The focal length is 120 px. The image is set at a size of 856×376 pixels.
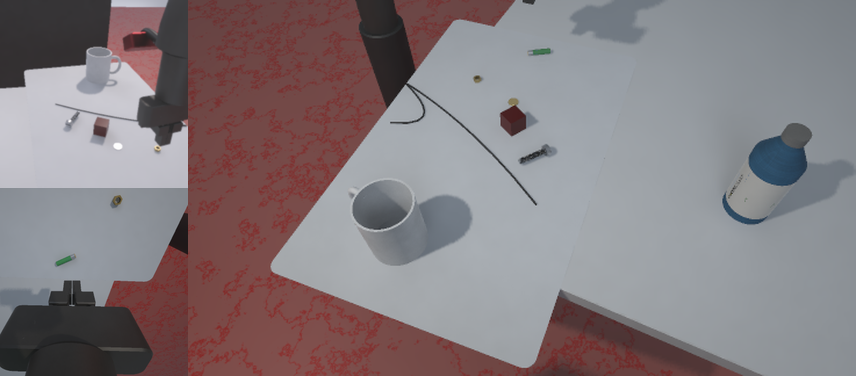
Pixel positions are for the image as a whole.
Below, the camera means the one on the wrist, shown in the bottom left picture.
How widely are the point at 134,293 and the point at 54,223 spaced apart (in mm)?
1231

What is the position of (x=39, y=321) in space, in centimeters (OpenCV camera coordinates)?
(-3.8, 2.7, 8.0)

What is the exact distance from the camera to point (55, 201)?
193mm

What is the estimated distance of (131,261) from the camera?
28.8 centimetres

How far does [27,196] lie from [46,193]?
0.032 metres

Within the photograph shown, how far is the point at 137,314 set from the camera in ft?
5.054

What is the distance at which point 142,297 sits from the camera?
138.4cm

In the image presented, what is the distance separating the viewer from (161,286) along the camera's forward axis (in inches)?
52.44

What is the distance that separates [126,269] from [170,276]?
113.4 cm

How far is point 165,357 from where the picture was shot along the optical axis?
2252 millimetres

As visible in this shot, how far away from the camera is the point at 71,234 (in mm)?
230

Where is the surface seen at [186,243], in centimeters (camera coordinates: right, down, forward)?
(21.1, -9.4, 33.9)

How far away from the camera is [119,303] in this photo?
1.389 metres

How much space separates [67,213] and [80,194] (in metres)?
0.035
